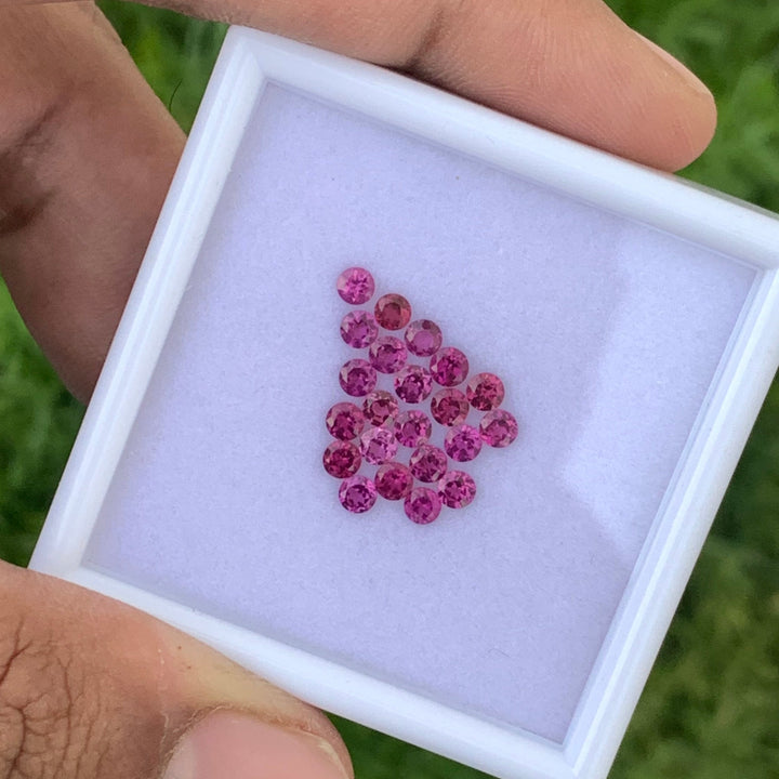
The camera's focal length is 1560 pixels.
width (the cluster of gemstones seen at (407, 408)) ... 1.6 cm
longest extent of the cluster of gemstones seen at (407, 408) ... 2.3 cm
